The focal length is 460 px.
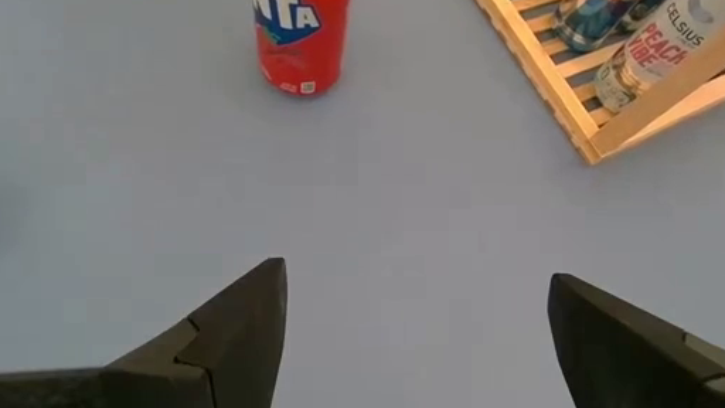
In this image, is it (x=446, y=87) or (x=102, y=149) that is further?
(x=446, y=87)

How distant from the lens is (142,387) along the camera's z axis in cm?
3.8

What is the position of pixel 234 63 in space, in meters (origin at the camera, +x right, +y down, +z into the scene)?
(-0.100, -0.110, 0.370)

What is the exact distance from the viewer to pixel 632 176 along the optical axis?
0.388 metres

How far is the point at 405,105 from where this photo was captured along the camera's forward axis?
1.243ft

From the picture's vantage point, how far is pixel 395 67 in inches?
15.46

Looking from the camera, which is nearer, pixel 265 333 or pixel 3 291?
pixel 265 333

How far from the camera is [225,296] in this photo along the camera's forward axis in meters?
0.078

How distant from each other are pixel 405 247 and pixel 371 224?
0.029 metres

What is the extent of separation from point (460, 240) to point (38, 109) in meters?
0.311

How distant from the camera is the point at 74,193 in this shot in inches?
12.30

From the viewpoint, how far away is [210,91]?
0.356 metres

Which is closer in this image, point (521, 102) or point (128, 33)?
point (128, 33)

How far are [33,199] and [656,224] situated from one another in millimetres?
463

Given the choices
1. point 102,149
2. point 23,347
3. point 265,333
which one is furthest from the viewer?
point 102,149

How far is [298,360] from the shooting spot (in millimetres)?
293

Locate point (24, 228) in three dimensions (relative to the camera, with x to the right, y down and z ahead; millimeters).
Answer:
(-212, 16, 300)

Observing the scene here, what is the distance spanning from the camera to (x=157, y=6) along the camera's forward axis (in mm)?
379

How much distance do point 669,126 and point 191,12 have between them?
0.431 metres

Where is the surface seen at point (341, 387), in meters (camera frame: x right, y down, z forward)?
(-0.013, 0.116, 0.290)

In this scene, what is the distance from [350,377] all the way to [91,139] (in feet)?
0.785

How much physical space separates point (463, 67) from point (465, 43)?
0.089ft

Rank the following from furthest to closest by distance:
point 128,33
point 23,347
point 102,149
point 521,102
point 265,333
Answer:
point 521,102, point 128,33, point 102,149, point 23,347, point 265,333
